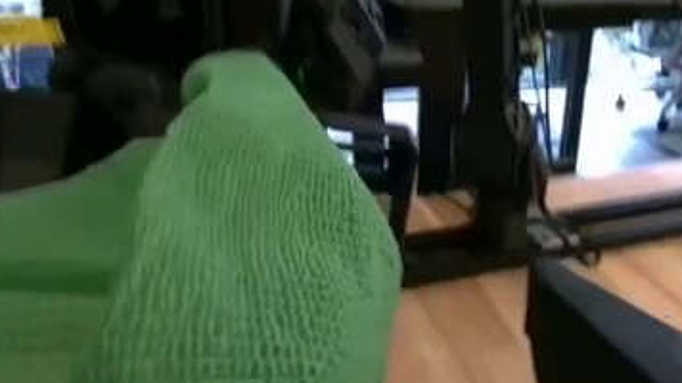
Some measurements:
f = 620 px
pixel (x=646, y=50)-pixel (x=338, y=56) closer to camera ... Pixel (x=338, y=56)
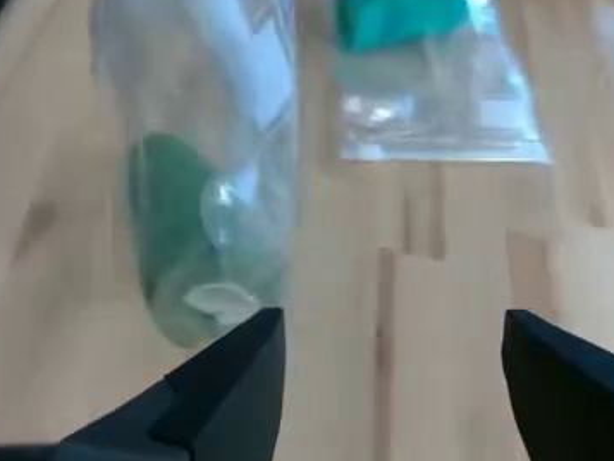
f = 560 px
pixel (x=131, y=353)-pixel (x=473, y=367) closer to camera ... Pixel (x=131, y=353)
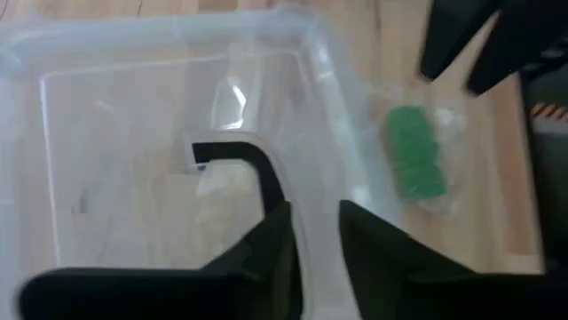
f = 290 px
the black handle at (x=253, y=160)-pixel (x=516, y=201) closer to camera ... The black handle at (x=253, y=160)
